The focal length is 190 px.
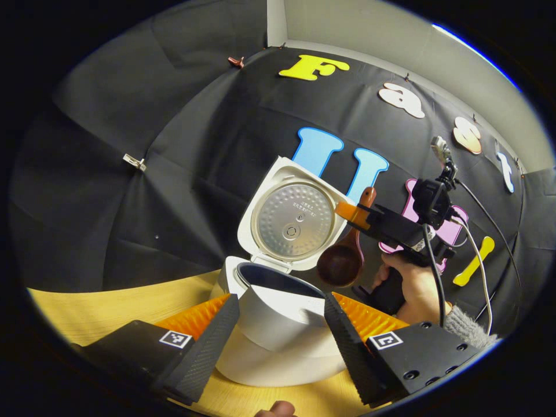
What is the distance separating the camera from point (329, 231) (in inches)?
17.13

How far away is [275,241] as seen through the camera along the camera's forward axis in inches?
16.32

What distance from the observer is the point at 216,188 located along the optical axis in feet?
2.08

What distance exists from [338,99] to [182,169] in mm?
691

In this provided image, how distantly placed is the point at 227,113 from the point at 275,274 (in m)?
0.70

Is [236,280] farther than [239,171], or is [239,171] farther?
[239,171]

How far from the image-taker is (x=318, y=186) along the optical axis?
1.321ft

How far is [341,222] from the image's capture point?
17.07 inches

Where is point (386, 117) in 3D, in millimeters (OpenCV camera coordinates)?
(424, -414, 559)

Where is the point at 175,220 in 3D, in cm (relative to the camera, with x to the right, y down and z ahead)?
(-38.5, 4.8, 61.6)

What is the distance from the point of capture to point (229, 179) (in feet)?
2.07

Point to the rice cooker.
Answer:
[275,330]

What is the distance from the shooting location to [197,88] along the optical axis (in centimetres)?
56.8

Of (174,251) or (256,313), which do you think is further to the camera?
(174,251)

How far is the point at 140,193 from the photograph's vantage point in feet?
1.74

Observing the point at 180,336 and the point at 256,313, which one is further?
the point at 256,313

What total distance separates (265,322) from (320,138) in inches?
24.45

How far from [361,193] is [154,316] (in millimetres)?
635
